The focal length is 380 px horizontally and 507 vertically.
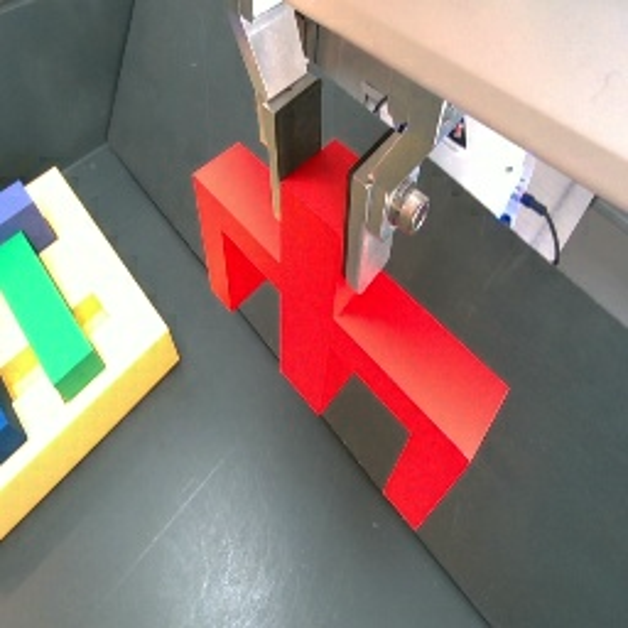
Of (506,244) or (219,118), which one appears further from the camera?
(219,118)

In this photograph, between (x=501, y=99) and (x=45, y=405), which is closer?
(x=501, y=99)

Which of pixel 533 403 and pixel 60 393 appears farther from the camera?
pixel 60 393

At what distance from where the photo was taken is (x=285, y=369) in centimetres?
21.2

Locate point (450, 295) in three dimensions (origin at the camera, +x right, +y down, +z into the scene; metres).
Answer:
(0.120, -0.011, 0.321)

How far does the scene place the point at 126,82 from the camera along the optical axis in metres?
0.504

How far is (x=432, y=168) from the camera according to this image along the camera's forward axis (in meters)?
0.318

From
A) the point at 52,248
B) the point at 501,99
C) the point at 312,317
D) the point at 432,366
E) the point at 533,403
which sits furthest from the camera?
the point at 52,248

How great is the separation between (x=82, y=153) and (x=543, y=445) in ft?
1.962

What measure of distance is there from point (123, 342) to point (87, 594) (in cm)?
16.4

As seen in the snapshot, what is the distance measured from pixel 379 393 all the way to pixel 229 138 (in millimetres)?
340

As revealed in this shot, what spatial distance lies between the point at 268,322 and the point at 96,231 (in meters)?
0.199

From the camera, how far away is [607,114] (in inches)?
2.21

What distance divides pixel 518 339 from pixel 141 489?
346 mm

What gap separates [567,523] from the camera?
0.290 metres

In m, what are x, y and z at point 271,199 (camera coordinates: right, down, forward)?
(-0.017, -0.041, 0.184)

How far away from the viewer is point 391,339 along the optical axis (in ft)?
0.495

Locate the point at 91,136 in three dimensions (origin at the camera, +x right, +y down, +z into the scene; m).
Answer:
(-0.298, -0.185, 0.526)

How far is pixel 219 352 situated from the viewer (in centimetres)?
42.1

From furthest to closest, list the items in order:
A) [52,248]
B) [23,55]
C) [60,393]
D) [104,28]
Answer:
[104,28]
[23,55]
[52,248]
[60,393]

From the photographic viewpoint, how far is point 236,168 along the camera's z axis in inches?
7.61

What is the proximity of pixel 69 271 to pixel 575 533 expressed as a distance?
1.589 feet

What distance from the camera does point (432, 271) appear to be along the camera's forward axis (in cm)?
32.6
